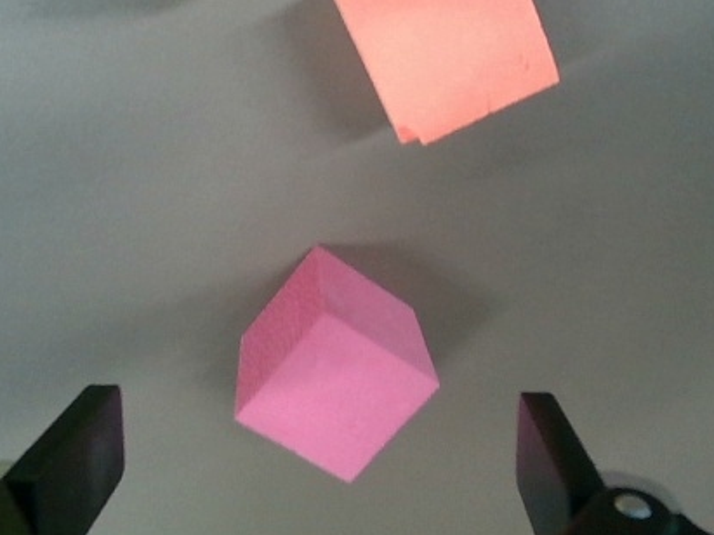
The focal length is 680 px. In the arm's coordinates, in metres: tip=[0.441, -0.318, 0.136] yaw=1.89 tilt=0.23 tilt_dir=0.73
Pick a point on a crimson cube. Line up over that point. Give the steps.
Crimson cube: pixel (336, 362)
Spot straight below the gripper: (308, 213)
Error right in the picture ≈ 0.007 m
Error up in the picture ≈ -0.040 m
Picture right, in the arm's axes = (cos(yaw), sin(yaw)) = (cos(1.89), sin(1.89)) = (-0.314, 0.949)
Picture up, in the arm's axes = (-sin(yaw), cos(yaw)) = (-0.949, -0.314)
Move = error right · picture right + error up · picture up = 0.007 · (-0.314, 0.949) + (-0.040) · (-0.949, -0.314) = (0.036, 0.019) m
New position = tip + move = (0.441, -0.318) + (0.036, 0.019) = (0.477, -0.299) m
Distance to move = √(0.036² + 0.019²) = 0.041 m
Already lined up (within 0.02 m)? 0.041 ≥ 0.02, so no
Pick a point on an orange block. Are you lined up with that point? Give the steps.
Orange block: pixel (445, 23)
Spot straight below the gripper: (308, 213)
Error right in the picture ≈ 0.047 m
Error up in the picture ≈ 0.088 m
Picture right, in the arm's axes = (cos(yaw), sin(yaw)) = (cos(1.89), sin(1.89)) = (-0.314, 0.949)
Picture up, in the arm's axes = (-sin(yaw), cos(yaw)) = (-0.949, -0.314)
Move = error right · picture right + error up · picture up = 0.047 · (-0.314, 0.949) + 0.088 · (-0.949, -0.314) = (-0.098, 0.017) m
New position = tip + move = (0.441, -0.318) + (-0.098, 0.017) = (0.343, -0.301) m
Distance to move = √((-0.098)² + 0.017²) = 0.099 m
Lined up (within 0.02 m)? 0.099 ≥ 0.02, so no
